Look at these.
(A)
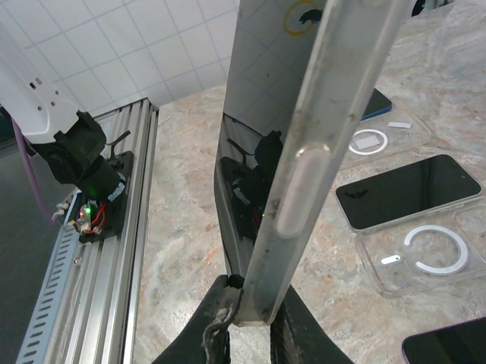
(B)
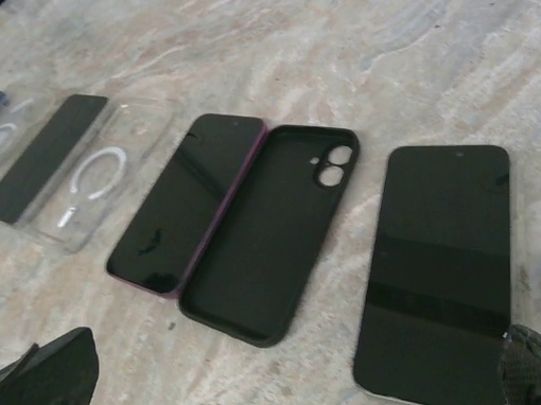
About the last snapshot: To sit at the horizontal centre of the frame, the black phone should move right.
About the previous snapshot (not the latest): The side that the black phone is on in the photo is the right.
